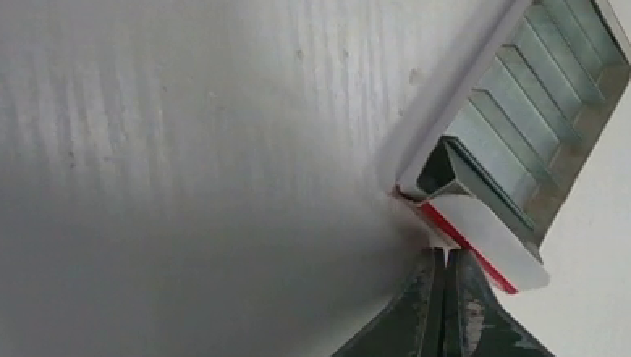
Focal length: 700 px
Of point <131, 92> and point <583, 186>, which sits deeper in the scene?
point <583, 186>
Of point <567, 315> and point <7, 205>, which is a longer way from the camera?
point <567, 315>
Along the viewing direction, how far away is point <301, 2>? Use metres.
approx. 0.124 m
